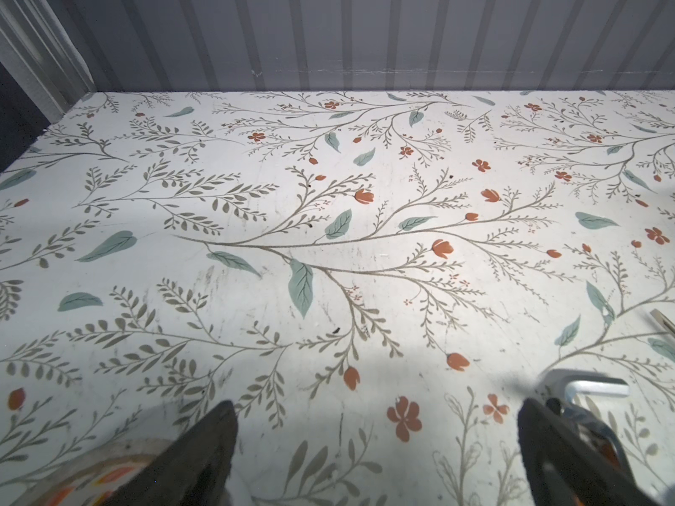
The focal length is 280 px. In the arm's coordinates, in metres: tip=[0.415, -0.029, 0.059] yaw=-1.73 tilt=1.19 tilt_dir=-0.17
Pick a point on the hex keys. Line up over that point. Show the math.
Hex keys: at (594, 388)
Where the gripper would land: (371, 445)
Gap right in the picture: about 0.111 m
Gap up in the picture: about 0.021 m
Picture right, in the arm's axes = (cos(yaw), sin(yaw)) = (cos(-1.73), sin(-1.73)) = (-0.159, -0.987)
Picture up, in the arm's axes = (-sin(yaw), cos(yaw)) = (0.987, -0.159)
Move = gap right * picture right + gap up * picture up = 0.111 * (-0.159, -0.987) + 0.021 * (0.987, -0.159) = (0.003, -0.113) m
Target = tip + move = (0.415, -0.029) + (0.003, -0.113) = (0.418, -0.142) m
Length of the move = sqrt(0.003^2 + (-0.113)^2) = 0.113 m
Already lined up (within 0.02 m)? 0.113 >= 0.02, so no
